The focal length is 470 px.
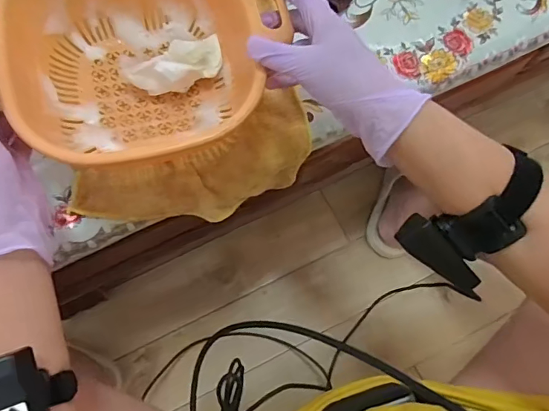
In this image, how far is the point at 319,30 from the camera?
1.212 feet

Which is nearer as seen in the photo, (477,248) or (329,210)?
(477,248)

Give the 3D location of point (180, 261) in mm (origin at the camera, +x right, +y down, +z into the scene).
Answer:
(-182, 106, 891)

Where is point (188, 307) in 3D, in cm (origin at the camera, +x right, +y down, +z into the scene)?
(-16.6, 19.4, 89.5)

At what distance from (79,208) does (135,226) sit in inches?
2.32

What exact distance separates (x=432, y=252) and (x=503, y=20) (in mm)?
325

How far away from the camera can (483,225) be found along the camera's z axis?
353mm

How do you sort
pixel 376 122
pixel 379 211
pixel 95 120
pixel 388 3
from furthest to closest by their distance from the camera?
pixel 379 211 > pixel 388 3 > pixel 95 120 > pixel 376 122

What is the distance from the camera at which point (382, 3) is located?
1.758 ft

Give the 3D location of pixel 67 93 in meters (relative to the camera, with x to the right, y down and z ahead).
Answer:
(-0.215, -0.116, 0.471)

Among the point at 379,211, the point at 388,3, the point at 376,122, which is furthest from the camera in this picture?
the point at 379,211

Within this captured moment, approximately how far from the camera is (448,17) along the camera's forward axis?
0.540 meters

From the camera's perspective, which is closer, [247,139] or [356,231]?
[247,139]

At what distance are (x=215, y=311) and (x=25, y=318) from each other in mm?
589

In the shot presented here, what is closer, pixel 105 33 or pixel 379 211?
pixel 105 33

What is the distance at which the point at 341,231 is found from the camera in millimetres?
920

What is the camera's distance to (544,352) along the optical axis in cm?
49.6

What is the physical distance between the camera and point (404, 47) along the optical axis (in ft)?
1.730

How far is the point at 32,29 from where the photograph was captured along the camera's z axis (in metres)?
0.437

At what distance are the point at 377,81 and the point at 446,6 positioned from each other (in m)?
0.267

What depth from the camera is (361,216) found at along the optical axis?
92.3 cm

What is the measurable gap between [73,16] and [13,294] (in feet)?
1.000

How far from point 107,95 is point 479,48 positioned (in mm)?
417
